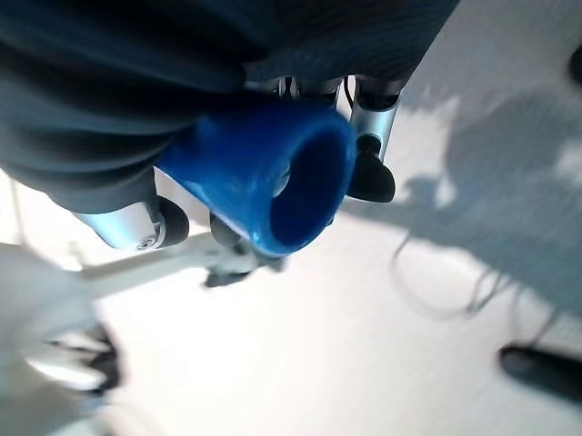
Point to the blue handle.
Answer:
(272,173)

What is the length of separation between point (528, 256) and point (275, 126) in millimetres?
464

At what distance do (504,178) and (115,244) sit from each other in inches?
17.73

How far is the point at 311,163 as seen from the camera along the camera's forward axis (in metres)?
0.087

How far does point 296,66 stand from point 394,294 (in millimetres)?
476

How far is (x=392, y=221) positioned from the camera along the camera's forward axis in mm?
455

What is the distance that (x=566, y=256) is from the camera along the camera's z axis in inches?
14.10

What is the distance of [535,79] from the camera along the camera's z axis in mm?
333

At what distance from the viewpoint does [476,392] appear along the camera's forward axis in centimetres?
45.8

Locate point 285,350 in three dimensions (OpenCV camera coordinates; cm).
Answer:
(1.8, 25.9, 62.3)

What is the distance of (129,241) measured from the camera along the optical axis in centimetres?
9.7

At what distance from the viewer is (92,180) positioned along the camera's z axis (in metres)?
0.067

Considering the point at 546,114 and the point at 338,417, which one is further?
the point at 338,417

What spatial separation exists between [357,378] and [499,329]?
26.2cm

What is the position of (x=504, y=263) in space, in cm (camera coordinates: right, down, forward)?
(31.4, 4.5, 39.5)

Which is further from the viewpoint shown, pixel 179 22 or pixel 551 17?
pixel 551 17

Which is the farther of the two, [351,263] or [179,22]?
[351,263]

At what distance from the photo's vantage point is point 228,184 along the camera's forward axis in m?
0.074
